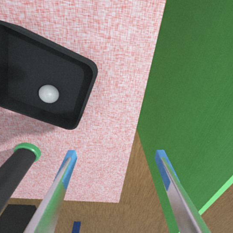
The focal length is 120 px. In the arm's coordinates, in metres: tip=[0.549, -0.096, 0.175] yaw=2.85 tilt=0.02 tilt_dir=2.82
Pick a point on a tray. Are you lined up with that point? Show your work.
Tray: at (35, 70)
Going straight down, the gripper lands at: (113, 95)
Gap right in the picture ≈ -0.203 m
Gap up in the picture ≈ 0.076 m
Picture right, in the arm's axes = (cos(yaw), sin(yaw)) = (cos(2.85), sin(2.85)) = (-0.958, 0.287)
Picture up, in the arm's axes = (-sin(yaw), cos(yaw)) = (-0.287, -0.958)
Move = gap right × picture right + gap up × picture up = -0.203 × (-0.958, 0.287) + 0.076 × (-0.287, -0.958) = (0.173, -0.131) m
Goal = tip + move = (0.549, -0.096) + (0.173, -0.131) = (0.722, -0.227) m
Distance to move = √(0.173² + (-0.131)²) = 0.217 m
Lined up (within 0.02 m)? 0.217 ≥ 0.02, so no
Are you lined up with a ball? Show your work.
Ball: at (49, 93)
Going straight down, the gripper lands at: (113, 95)
Gap right in the picture ≈ -0.162 m
Gap up in the picture ≈ 0.024 m
Picture right, in the arm's axes = (cos(yaw), sin(yaw)) = (cos(2.85), sin(2.85)) = (-0.958, 0.287)
Picture up, in the arm's axes = (-sin(yaw), cos(yaw)) = (-0.287, -0.958)
Move = gap right × picture right + gap up × picture up = -0.162 × (-0.958, 0.287) + 0.024 × (-0.287, -0.958) = (0.148, -0.069) m
Goal = tip + move = (0.549, -0.096) + (0.148, -0.069) = (0.697, -0.165) m
Distance to move = √(0.148² + (-0.069)²) = 0.163 m
Lined up (within 0.02 m)? 0.163 ≥ 0.02, so no
